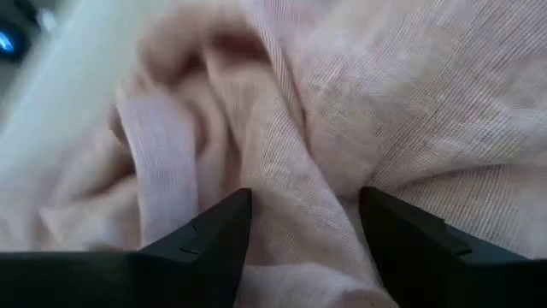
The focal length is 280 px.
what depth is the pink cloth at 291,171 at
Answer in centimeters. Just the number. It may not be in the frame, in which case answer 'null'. 9.9
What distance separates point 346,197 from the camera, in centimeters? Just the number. 11.0
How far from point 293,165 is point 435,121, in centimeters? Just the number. 4.9
